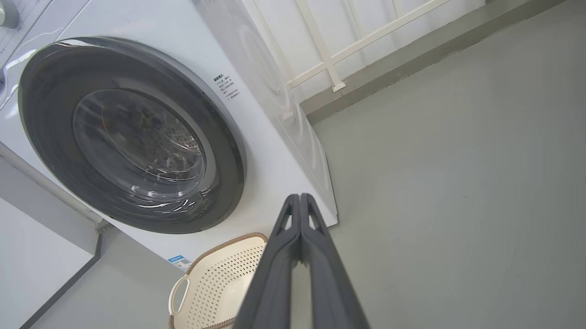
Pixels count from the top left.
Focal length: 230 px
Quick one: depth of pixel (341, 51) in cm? That's 110.1 centimeters.
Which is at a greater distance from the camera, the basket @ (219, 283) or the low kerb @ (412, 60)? That's the low kerb.
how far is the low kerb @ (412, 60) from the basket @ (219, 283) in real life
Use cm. That's roughly 121.5 centimeters.
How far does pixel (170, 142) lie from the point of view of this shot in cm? Depth: 51.4 centimeters.
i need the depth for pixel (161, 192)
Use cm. Roughly 58.1 centimeters.
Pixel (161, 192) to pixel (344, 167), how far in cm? Approximately 57.6 centimeters.
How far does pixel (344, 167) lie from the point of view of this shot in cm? 81.2 centimeters from the camera.
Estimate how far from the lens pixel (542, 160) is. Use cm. It's roughly 45.3 centimeters from the lens.
